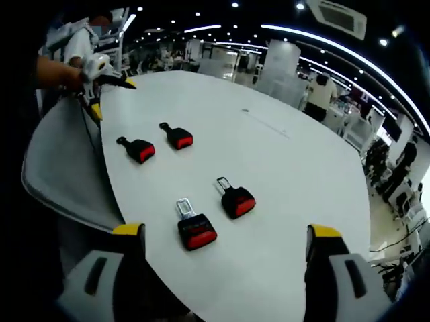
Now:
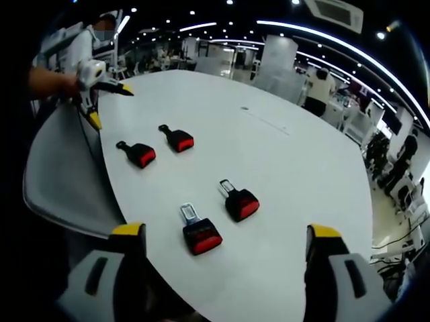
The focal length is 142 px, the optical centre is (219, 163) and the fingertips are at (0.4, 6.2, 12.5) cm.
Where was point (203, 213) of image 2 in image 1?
[198, 209]
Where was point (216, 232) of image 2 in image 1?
[211, 227]
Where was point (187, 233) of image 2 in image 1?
[182, 228]
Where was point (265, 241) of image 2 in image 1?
[261, 239]
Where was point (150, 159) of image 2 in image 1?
[150, 154]
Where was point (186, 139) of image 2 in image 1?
[185, 137]
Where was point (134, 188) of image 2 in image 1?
[132, 182]
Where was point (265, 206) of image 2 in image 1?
[261, 205]
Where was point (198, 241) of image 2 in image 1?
[193, 236]
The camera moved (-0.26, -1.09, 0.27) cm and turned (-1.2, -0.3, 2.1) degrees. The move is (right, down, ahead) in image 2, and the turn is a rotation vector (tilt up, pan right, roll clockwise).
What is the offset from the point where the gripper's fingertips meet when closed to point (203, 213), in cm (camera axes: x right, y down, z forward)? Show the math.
Same point in image 1: (198, 209)
Lens distortion: small
Without the rotation = (198, 209) rotated by (1.2, 0.3, -2.1) degrees = (201, 206)
Disparity in y = 206 − 213 = -7 px, too small to triangulate
Estimated depth ≈ 24.0 cm
Right of the camera ≈ -2.9 cm
Down from the camera ≈ 9.0 cm
Offset = (right, down, depth) − fingertips = (-2.9, 9.0, 24.0) − (0.4, 6.2, 12.5) = (-3.3, 2.8, 11.5) cm
Between the fingers? no
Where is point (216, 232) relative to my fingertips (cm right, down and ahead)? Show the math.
Same point in image 1: (211, 227)
Lens distortion: small
Without the rotation = (211, 227) rotated by (1.2, 0.3, -2.1) degrees = (214, 224)
Disparity in y = 224 − 232 = -8 px, too small to triangulate
Estimated depth ≈ 19.5 cm
Right of the camera ≈ -0.4 cm
Down from the camera ≈ 10.4 cm
Offset = (right, down, depth) − fingertips = (-0.4, 10.4, 19.5) − (0.4, 6.2, 12.5) = (-0.8, 4.2, 7.0) cm
Between the fingers? no
